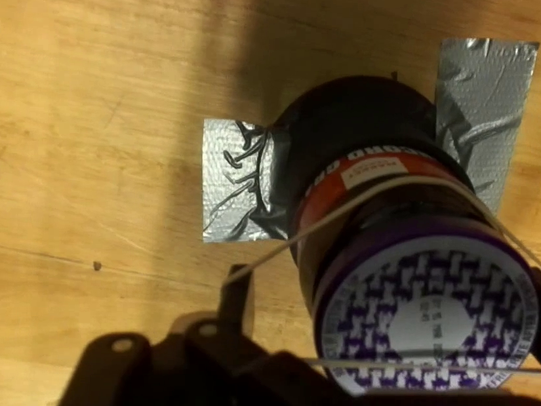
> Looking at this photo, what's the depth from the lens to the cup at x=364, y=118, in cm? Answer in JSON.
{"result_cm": 22.0}
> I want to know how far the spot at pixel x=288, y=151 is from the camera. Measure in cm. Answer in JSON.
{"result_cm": 25.0}
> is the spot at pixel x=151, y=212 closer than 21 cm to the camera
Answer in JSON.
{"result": false}
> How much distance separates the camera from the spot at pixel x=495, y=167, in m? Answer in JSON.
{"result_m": 0.259}
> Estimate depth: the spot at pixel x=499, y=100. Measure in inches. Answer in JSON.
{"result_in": 9.7}
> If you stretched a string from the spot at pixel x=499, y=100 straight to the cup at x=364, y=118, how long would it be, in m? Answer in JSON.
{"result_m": 0.080}
